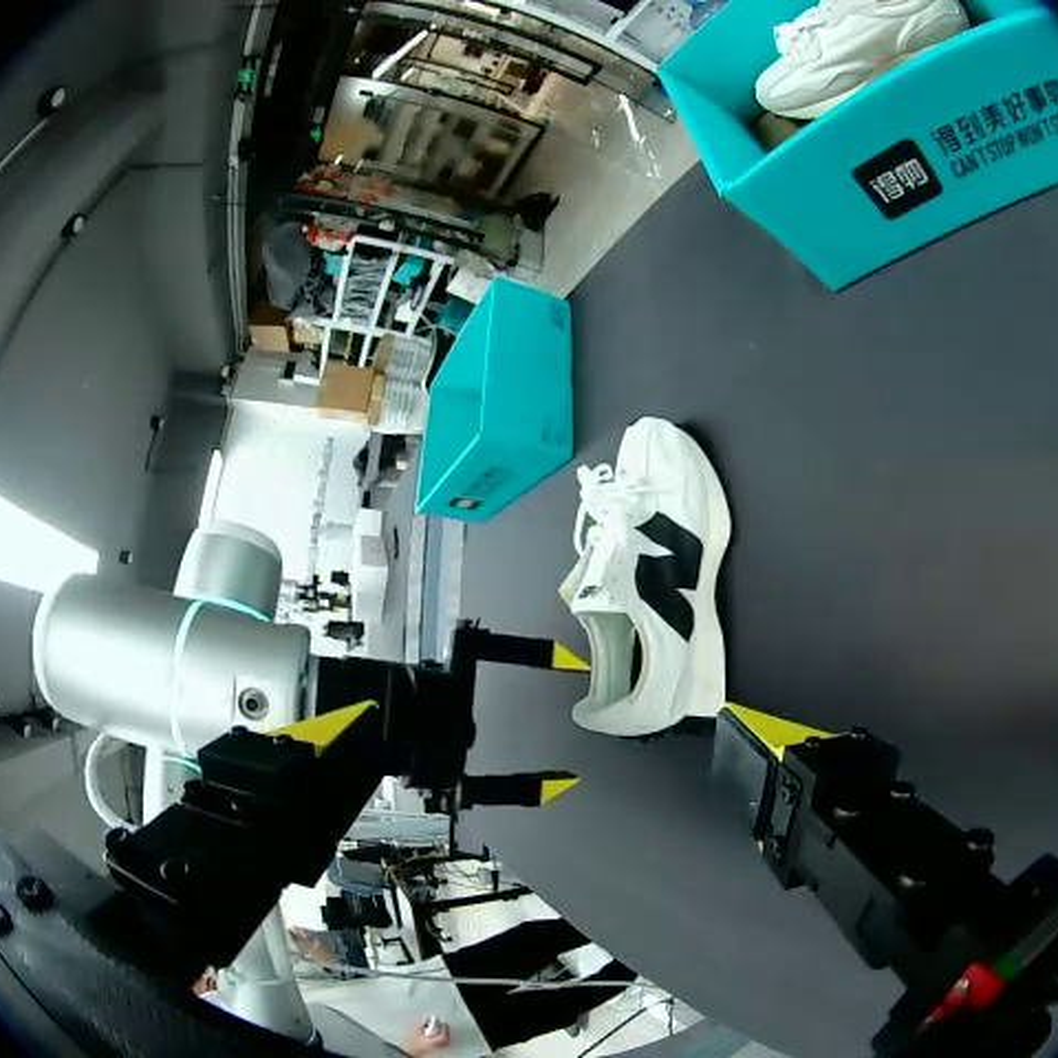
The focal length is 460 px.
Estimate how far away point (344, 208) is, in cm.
239.2
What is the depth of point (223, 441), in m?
4.121
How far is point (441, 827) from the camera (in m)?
2.044
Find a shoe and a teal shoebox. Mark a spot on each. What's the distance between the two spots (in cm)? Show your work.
Shoe: at (655, 516), depth ≈ 38.0 cm
Teal shoebox: at (499, 435), depth ≈ 59.1 cm
Gap across the image ≈ 19.5 cm
Depth gap = 59.1 - 38.0 = 21.1 cm
Straight-line distance = √(gap across the image² + depth gap²) = √(19.5² + 21.1²) = 28.7 cm
